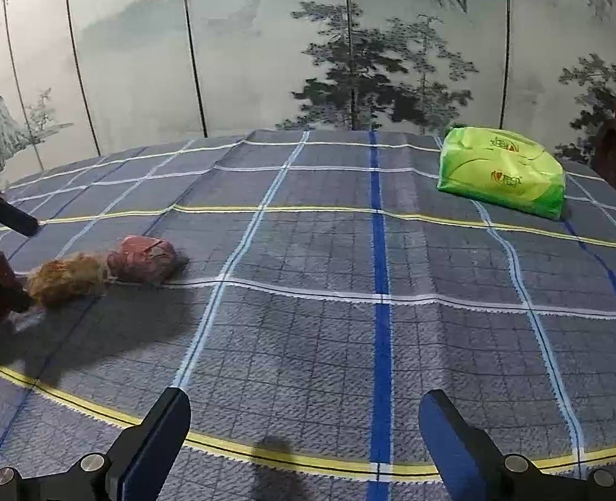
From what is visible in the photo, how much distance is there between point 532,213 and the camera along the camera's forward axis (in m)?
0.29

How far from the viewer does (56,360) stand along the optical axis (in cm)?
17.5

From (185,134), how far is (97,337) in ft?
3.52

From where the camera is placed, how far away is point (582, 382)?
0.14m

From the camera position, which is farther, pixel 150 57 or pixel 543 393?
pixel 150 57

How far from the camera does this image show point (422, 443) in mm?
127

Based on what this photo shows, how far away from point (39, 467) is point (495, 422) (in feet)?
0.78

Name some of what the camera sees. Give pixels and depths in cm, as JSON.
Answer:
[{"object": "bright green soft pack", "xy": [501, 176], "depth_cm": 29.0}]

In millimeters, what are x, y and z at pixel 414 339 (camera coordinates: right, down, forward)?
(59, 48, 178)

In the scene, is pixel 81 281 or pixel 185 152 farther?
pixel 185 152

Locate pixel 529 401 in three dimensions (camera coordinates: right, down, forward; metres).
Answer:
(0.115, 0.072, 0.136)

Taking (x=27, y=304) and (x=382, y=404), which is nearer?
(x=382, y=404)

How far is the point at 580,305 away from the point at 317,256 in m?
0.20

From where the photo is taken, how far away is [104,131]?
3.684ft

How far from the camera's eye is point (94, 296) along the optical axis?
0.748ft

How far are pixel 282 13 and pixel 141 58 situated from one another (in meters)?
0.51

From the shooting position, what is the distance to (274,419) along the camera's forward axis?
143 mm

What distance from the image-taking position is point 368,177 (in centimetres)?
36.8
